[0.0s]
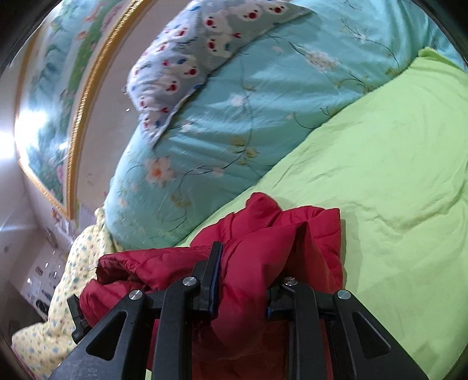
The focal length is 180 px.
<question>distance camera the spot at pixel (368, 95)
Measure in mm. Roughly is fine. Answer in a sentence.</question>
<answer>The range from the camera to the spot at pixel (368, 95) is 287mm.</answer>
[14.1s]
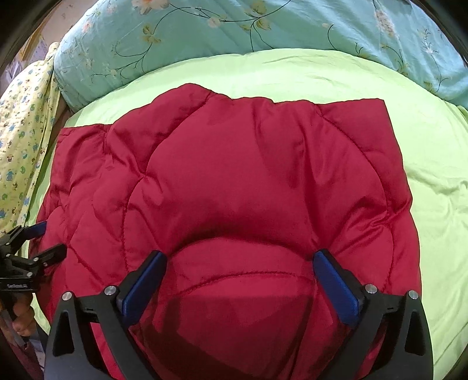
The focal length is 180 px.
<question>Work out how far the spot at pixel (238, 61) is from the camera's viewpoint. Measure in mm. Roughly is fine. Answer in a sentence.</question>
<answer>The spot at pixel (238, 61) appears at a camera distance of 294mm.</answer>
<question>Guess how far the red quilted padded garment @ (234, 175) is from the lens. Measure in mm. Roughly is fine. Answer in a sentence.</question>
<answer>Measured from the camera, the red quilted padded garment @ (234, 175) is 99mm away.</answer>
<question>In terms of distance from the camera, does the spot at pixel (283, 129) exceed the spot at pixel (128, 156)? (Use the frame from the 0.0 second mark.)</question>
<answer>Nope.</answer>
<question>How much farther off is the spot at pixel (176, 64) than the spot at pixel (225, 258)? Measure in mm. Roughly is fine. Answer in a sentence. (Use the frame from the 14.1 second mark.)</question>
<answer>The spot at pixel (176, 64) is farther from the camera than the spot at pixel (225, 258) by 233mm.</answer>
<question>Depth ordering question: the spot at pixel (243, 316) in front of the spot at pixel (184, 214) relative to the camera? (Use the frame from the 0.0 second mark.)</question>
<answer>Yep.</answer>
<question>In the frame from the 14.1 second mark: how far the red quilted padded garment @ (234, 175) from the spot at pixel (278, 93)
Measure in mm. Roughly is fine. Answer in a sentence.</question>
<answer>A straight line from the red quilted padded garment @ (234, 175) to the spot at pixel (278, 93) would be 219mm long.</answer>
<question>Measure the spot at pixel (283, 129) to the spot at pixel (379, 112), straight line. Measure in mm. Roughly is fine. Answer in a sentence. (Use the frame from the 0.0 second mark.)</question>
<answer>The real-world distance between the spot at pixel (283, 129) and the spot at pixel (379, 112) is approximately 230mm.</answer>
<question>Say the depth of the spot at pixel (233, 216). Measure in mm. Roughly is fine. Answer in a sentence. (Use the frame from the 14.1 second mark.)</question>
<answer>The spot at pixel (233, 216) lies at roughly 98mm from the camera.</answer>
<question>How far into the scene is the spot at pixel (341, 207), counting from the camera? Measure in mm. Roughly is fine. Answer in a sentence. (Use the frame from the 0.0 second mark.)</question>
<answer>The distance between the lens and the spot at pixel (341, 207) is 260mm.</answer>
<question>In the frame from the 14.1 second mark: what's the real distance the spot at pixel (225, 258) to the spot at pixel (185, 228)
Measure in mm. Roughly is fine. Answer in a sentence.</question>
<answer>The spot at pixel (225, 258) and the spot at pixel (185, 228) are 29mm apart.</answer>
